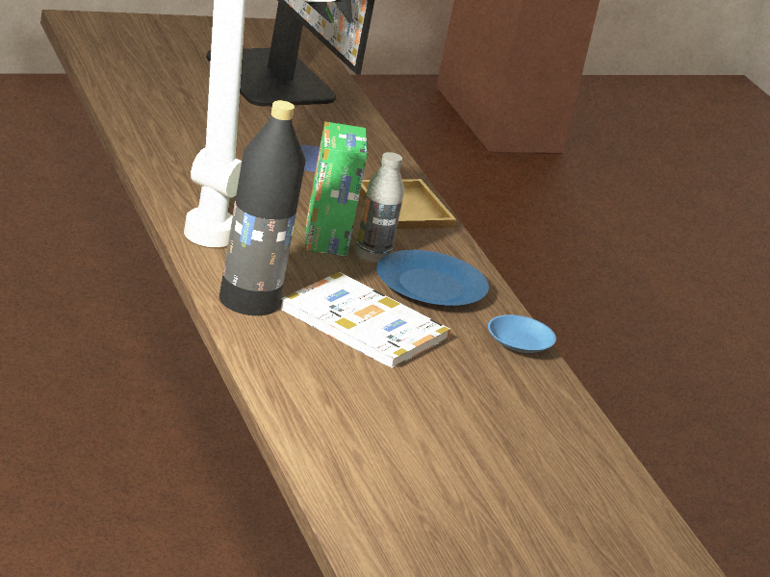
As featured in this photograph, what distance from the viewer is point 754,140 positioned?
652.4cm

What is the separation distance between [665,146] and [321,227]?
9.867ft

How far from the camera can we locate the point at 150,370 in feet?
15.80

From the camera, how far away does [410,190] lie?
377.1 cm

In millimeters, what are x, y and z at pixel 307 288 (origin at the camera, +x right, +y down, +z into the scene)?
(-113, 1, 3379)

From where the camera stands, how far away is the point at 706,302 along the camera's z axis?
219.26 inches

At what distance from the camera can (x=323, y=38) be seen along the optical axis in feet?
12.75

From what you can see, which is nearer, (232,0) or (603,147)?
(232,0)

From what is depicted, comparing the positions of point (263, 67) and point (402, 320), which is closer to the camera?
point (402, 320)

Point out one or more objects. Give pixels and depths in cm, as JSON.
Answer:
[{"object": "bowl", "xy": [522, 333], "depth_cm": 340.6}, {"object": "bottle", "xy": [381, 211], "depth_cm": 348.9}]

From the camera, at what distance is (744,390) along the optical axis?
521.0 centimetres

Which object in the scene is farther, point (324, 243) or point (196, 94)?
point (196, 94)

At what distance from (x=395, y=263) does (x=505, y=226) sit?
7.368ft

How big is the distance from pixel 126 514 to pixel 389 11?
2.40 metres

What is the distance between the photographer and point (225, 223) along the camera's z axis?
3.48 metres

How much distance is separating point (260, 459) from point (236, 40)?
1469mm

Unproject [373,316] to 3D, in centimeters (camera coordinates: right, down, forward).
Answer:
(-1.6, 4.1, 334.1)

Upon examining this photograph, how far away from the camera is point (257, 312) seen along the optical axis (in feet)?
10.87
